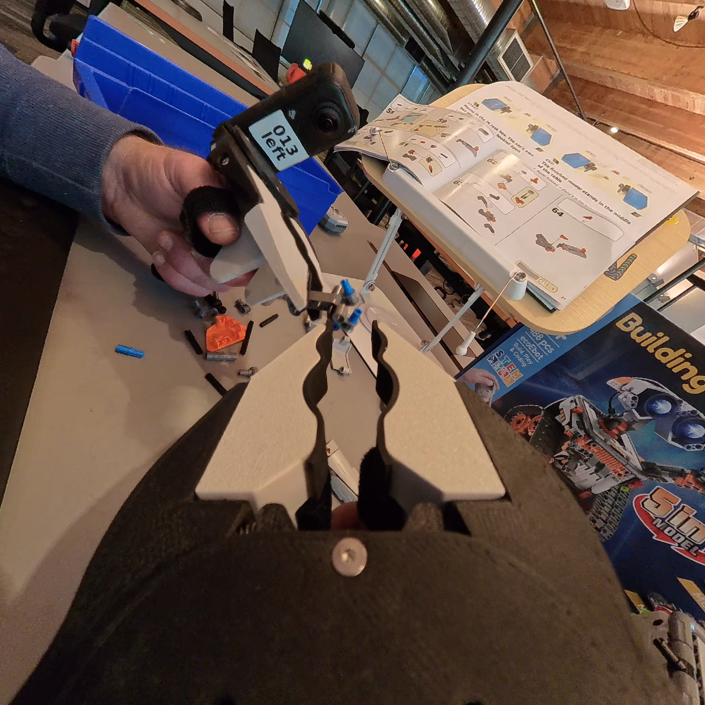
Not the pixel distance, the real one: how far is pixel (x=358, y=192) from the open instruction booklet @ (x=534, y=183)? 256.6 centimetres
I need to know which of pixel (x=576, y=264) and the blue pin @ (x=130, y=351) is farther from the camera. pixel (x=576, y=264)
The assembly @ (x=343, y=305) or the open instruction booklet @ (x=534, y=183), which one's closer? the assembly
Tell me: pixel (x=591, y=150) or pixel (x=647, y=508), which is nearer the camera? pixel (x=647, y=508)
Measure how far the blue pin @ (x=130, y=351) and pixel (x=206, y=272) are from each other. 7.6 centimetres
Determine whether pixel (x=248, y=214) is positioned at a distance of less than 7 centimetres from the camera. Return a boolean. false
